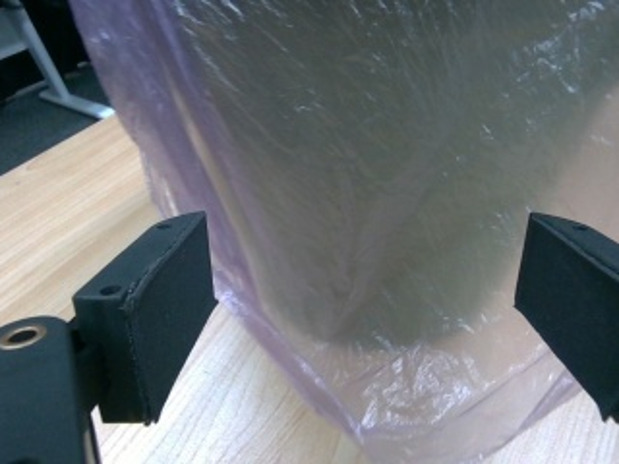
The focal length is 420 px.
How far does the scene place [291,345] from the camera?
22.7 centimetres

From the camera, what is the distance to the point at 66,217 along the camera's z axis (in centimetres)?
32.7

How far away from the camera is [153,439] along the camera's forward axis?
0.203 metres

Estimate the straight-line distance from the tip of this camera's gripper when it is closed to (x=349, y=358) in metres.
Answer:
0.121

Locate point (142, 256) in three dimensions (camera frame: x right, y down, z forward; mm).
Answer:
(-32, 5, 83)

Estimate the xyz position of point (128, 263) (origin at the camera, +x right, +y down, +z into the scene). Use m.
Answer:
(-0.034, 0.006, 0.080)

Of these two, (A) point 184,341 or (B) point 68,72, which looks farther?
(B) point 68,72

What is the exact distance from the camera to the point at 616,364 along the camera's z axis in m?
0.070

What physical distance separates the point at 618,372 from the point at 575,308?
0.049 ft

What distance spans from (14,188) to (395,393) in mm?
346

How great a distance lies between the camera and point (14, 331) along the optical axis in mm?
67

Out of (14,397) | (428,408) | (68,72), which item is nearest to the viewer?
(14,397)

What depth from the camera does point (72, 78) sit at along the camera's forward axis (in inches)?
79.33

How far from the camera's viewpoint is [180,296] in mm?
88

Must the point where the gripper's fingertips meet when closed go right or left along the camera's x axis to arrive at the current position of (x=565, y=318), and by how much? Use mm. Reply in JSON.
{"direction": "right", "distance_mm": 38}

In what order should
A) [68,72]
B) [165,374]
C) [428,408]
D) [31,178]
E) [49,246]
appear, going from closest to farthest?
[165,374] < [428,408] < [49,246] < [31,178] < [68,72]

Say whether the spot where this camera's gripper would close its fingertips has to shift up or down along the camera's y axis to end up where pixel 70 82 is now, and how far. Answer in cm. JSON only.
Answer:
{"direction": "up", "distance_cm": 70.1}

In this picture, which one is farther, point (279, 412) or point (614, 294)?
point (279, 412)

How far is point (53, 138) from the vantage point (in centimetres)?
167.7

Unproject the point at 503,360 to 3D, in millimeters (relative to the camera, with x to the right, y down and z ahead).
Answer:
(101, 67, 211)

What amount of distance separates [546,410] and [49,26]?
229.1 centimetres

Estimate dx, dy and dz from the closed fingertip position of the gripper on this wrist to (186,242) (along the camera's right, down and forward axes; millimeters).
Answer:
(-42, -5, -21)

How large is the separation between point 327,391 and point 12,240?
0.257 m

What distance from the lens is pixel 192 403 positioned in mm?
214

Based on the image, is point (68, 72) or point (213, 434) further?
point (68, 72)

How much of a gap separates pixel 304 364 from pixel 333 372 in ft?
0.052

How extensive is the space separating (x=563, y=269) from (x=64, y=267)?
0.978 ft
